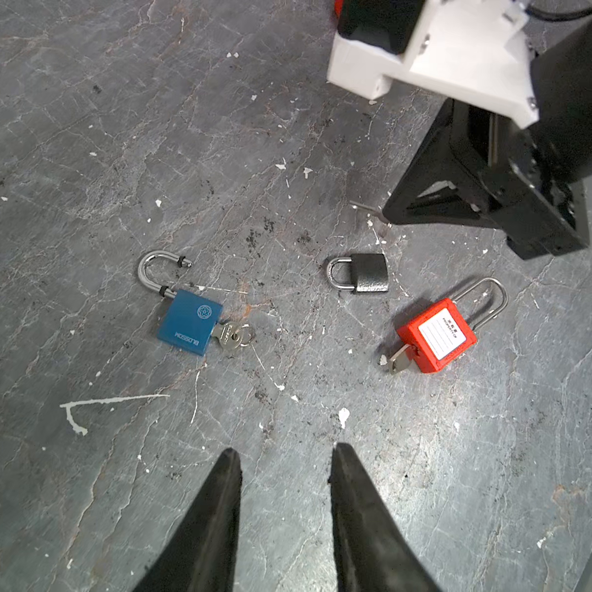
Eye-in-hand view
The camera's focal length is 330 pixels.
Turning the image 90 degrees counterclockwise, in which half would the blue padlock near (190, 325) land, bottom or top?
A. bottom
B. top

A. bottom

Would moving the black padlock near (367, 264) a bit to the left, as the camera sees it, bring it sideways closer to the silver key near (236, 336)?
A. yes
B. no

A. yes

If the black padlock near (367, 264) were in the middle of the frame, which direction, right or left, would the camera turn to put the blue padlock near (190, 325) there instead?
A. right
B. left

B. left

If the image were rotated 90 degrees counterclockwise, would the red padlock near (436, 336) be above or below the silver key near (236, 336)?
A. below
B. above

B. above

